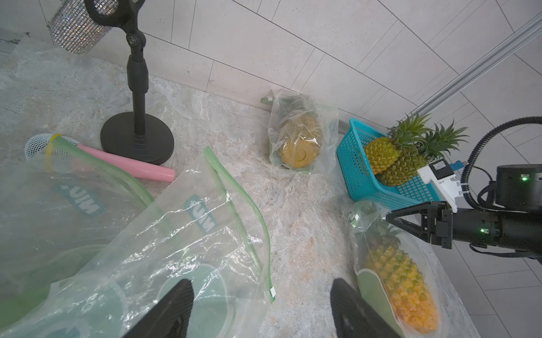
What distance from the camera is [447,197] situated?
35.7 cm

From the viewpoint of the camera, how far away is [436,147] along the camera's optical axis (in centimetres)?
56.3

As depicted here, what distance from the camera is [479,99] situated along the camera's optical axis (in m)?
0.619

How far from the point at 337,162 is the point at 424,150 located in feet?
0.856

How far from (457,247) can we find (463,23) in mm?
634

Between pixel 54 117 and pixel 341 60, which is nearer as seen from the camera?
pixel 54 117

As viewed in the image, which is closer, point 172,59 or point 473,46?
point 172,59

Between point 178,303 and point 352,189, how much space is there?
0.559m

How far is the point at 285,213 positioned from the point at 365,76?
0.481 meters

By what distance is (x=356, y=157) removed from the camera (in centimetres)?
54.3

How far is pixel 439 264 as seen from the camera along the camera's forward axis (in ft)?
2.043

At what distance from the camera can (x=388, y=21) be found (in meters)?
0.466

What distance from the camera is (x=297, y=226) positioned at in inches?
16.60

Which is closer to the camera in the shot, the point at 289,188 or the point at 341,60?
the point at 289,188

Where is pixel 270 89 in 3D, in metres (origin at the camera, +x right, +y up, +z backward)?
(0.019, 0.243, -0.561)

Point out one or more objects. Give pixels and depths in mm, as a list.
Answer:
- pink microphone (126,163): 291 mm

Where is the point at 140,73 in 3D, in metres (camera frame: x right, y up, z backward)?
(-0.162, 0.128, -0.250)

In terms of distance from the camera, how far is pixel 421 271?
383mm
